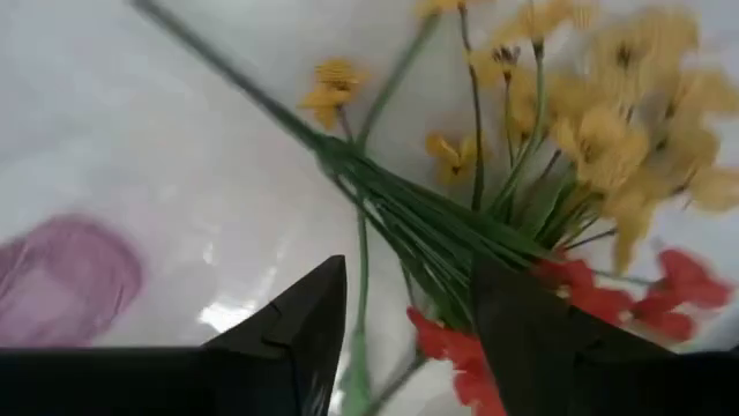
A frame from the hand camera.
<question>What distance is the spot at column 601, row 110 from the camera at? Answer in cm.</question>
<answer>About 15.9 centimetres.</answer>
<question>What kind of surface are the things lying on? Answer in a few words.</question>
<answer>A shiny, whitish surface</answer>
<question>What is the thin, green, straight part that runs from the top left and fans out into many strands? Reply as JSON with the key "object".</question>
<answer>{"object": "flower stem"}</answer>
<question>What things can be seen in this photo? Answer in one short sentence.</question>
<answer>Yellow flowers, red flowers, green stems, a blurry pinkish-purple object and two dark gripper fingers are in view.</answer>
